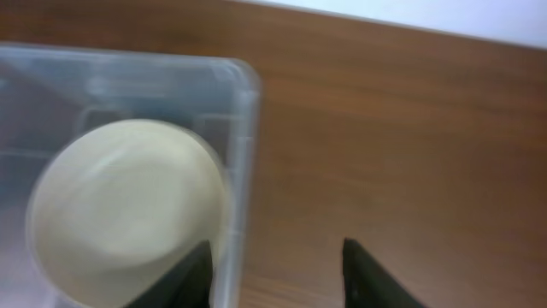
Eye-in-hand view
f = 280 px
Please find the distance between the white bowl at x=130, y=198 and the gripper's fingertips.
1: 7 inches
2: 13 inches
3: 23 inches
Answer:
2
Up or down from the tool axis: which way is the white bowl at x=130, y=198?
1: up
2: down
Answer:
2
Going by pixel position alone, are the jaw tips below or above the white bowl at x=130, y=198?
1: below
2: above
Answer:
1
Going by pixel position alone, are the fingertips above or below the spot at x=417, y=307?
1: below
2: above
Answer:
2
